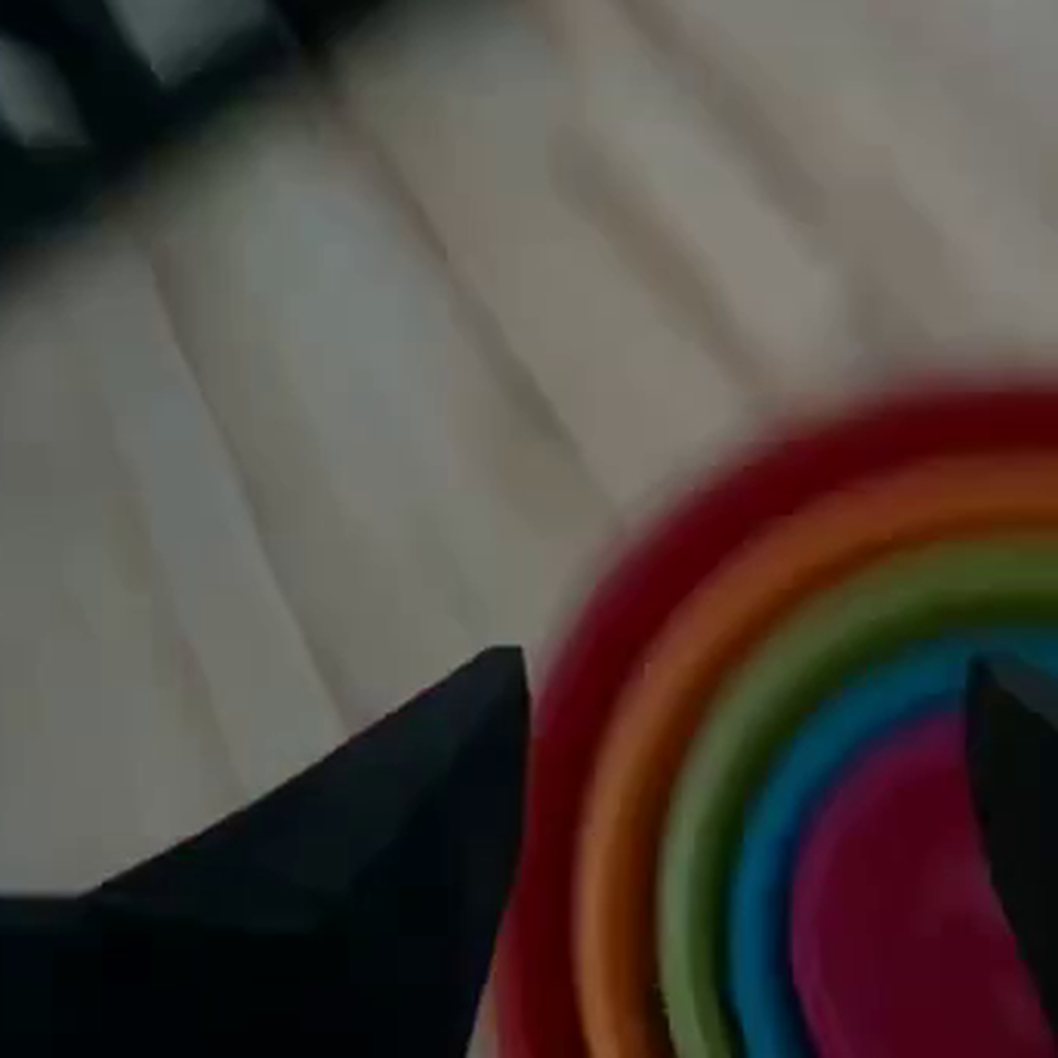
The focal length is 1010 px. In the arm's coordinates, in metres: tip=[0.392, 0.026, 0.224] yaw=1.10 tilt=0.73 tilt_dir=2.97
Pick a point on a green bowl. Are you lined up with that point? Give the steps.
Green bowl: pixel (1010, 581)
Going straight down, the gripper lands at: (855, 781)
Error right in the picture ≈ 0.043 m
Error up in the picture ≈ 0.049 m
Picture right, in the arm's axes = (cos(yaw), sin(yaw)) = (cos(1.10), sin(1.10)) = (0.454, 0.891)
Picture up, in the arm's axes = (-sin(yaw), cos(yaw)) = (-0.891, 0.454)
Move = error right × picture right + error up × picture up = 0.043 × (0.454, 0.891) + 0.049 × (-0.891, 0.454) = (-0.024, 0.061) m
Target = tip + move = (0.392, 0.026) + (-0.024, 0.061) = (0.368, 0.087) m
Length of the move = √((-0.024)² + 0.061²) = 0.066 m
Lined up (within 0.02 m)? 0.066 ≥ 0.02, so no
